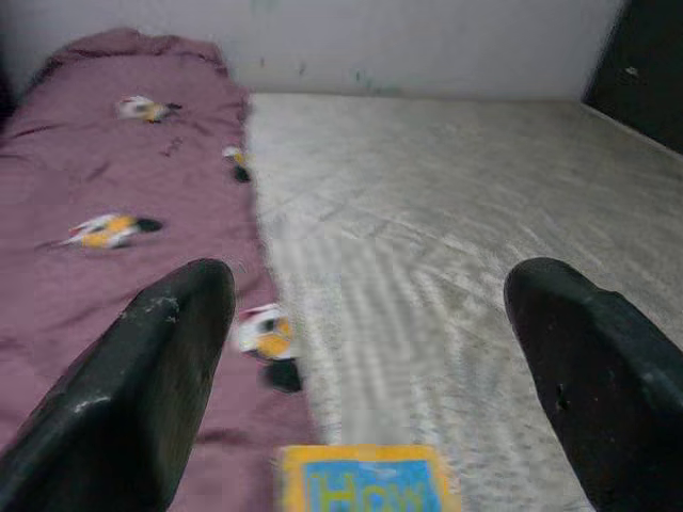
Taking depth into account, the point at (x=661, y=173) and the point at (x=645, y=265) are 51.4 centimetres apart.
The distance between the lens and the point at (x=286, y=228) is 73.8 centimetres.
The distance between the lens and the point at (x=650, y=187) is 104.2 centimetres.
From the look of it, the point at (x=437, y=163) is 100.9 centimetres from the camera.
